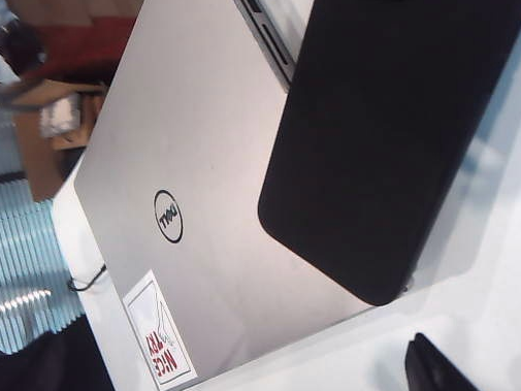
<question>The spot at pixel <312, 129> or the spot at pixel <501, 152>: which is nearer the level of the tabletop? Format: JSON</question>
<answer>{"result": "spot at pixel <501, 152>"}</answer>
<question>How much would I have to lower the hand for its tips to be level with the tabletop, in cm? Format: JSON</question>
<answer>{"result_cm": 12.4}</answer>
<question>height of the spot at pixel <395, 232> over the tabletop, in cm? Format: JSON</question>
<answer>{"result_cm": 2.3}</answer>
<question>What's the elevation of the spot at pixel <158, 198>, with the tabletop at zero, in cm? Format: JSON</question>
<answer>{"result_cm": 2.0}</answer>
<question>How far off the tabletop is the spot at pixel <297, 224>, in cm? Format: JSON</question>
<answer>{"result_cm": 3.1}</answer>
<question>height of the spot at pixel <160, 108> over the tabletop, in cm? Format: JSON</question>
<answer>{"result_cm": 2.1}</answer>
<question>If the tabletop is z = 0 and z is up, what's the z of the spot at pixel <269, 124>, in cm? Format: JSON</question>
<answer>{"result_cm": 2.0}</answer>
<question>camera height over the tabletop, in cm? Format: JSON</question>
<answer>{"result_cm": 17.2}</answer>
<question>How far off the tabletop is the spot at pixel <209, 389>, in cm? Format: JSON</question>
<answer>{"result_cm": 0.0}</answer>
